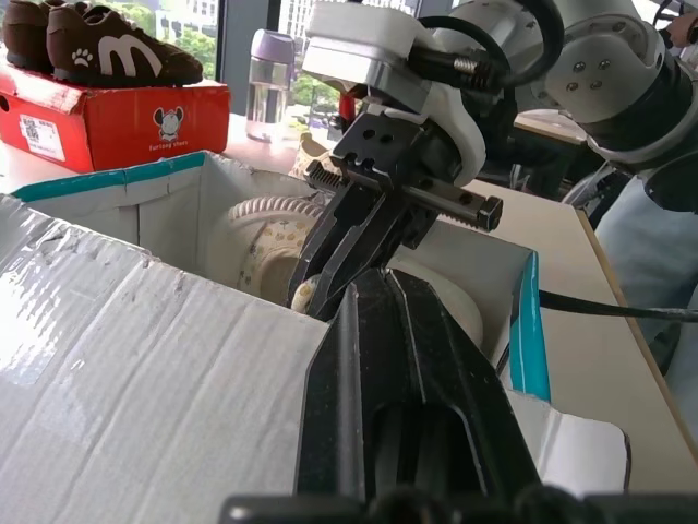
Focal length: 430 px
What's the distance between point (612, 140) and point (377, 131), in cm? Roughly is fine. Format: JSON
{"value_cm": 17}
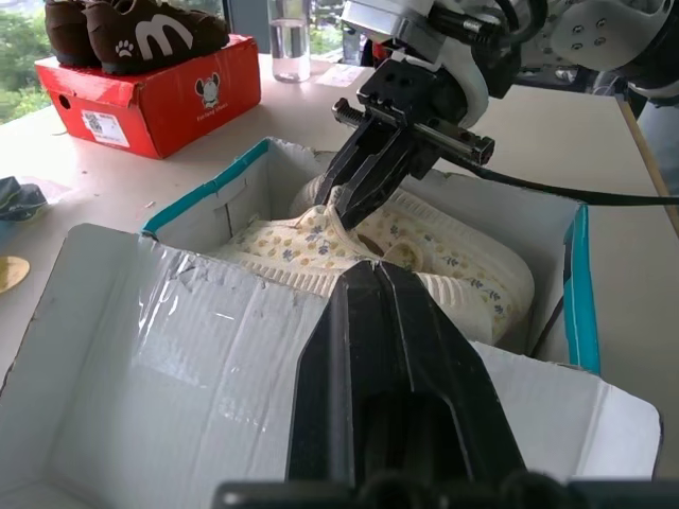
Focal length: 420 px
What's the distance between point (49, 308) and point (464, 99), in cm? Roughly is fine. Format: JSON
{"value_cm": 24}
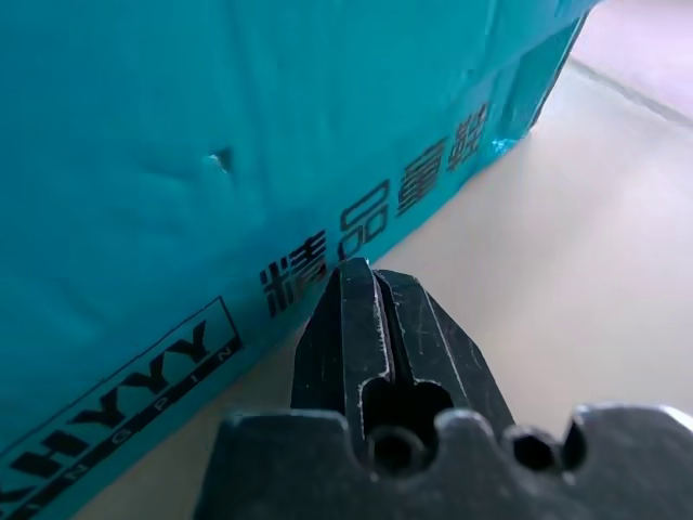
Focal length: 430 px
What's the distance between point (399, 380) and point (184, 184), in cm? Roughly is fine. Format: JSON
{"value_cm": 4}
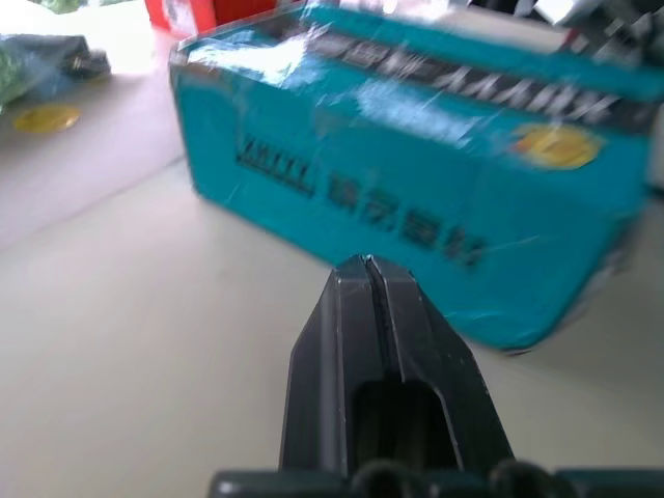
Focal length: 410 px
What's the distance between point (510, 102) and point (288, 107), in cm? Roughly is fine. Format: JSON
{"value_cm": 10}
